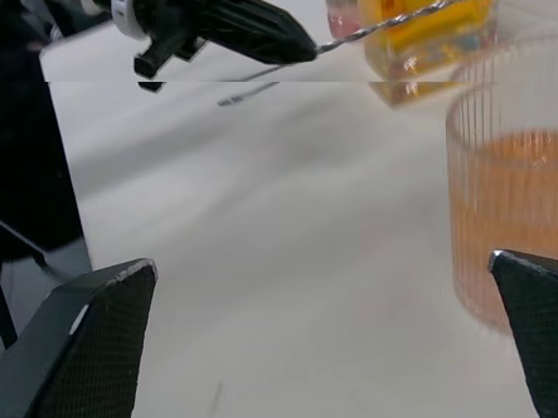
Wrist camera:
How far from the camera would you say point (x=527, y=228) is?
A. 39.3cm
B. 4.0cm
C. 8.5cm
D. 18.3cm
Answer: D
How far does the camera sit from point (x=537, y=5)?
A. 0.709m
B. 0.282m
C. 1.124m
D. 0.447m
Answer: D
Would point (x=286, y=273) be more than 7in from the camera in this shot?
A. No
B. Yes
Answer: B
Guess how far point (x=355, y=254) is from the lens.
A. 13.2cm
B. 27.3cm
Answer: B
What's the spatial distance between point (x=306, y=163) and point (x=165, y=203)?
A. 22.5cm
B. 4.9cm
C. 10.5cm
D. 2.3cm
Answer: C
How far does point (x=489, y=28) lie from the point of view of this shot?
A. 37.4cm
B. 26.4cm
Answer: A
